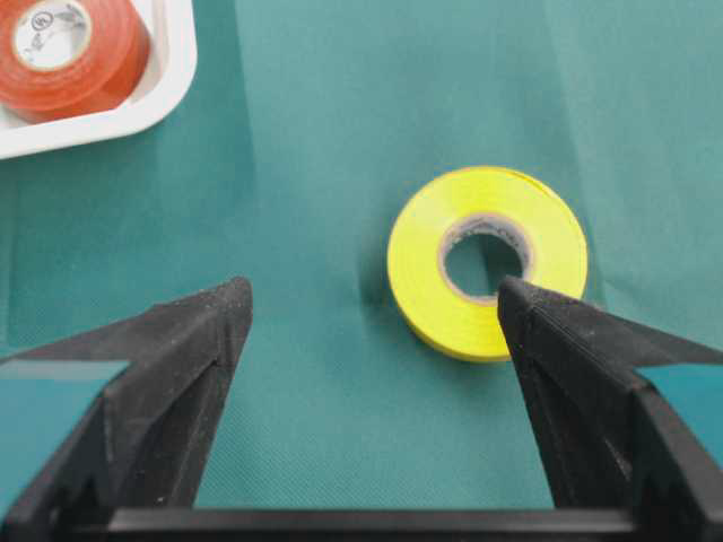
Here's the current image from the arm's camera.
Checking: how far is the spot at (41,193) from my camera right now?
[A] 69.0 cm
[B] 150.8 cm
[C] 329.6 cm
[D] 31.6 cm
D
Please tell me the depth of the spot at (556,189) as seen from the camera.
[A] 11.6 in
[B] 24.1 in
A
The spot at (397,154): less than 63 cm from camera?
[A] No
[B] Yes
B
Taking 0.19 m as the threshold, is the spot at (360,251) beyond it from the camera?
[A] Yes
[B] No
A
